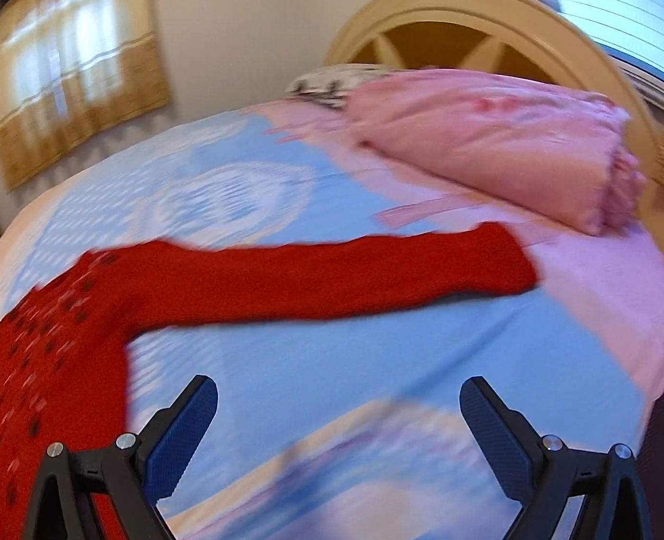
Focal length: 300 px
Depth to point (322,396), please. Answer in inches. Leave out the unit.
6.6

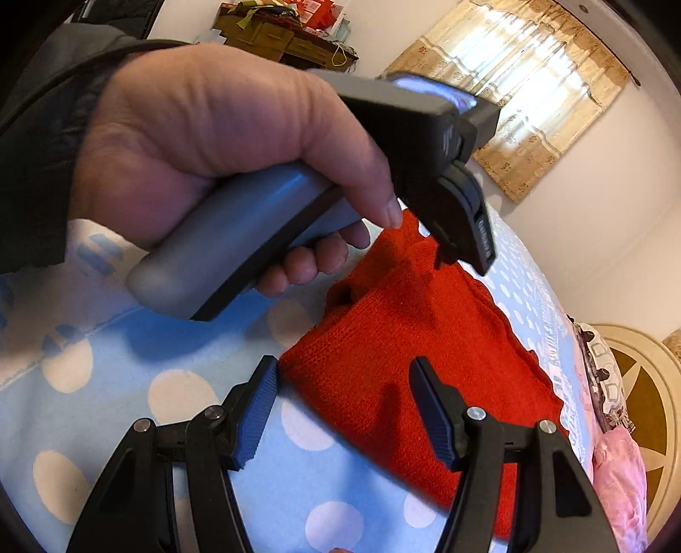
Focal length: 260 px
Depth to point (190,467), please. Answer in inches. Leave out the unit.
1.9

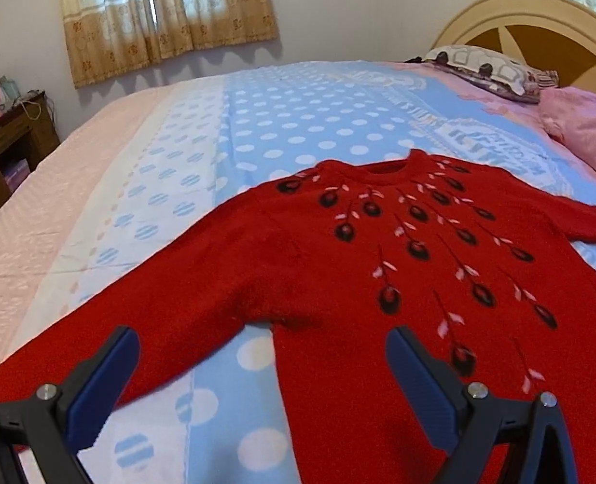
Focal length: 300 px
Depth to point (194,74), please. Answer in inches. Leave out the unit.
66.0

